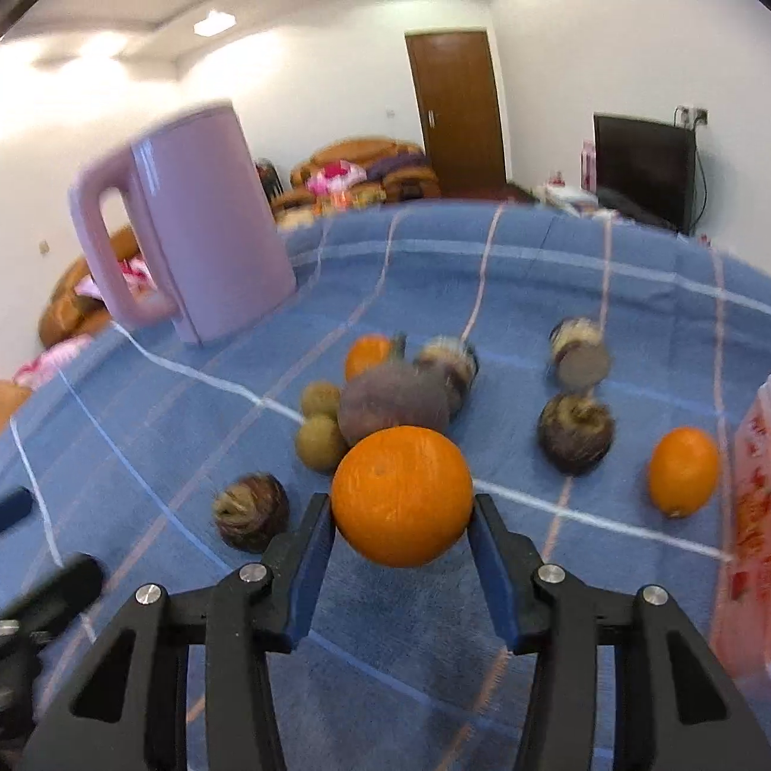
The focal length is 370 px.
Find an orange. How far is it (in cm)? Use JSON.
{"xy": [402, 488], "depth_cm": 9.8}
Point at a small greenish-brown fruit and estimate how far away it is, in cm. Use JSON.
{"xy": [251, 512], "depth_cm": 14.3}
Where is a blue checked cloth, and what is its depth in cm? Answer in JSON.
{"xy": [402, 675], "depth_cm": 10.5}
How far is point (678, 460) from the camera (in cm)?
11.9
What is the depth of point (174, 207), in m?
0.22
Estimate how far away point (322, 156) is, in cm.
300.6
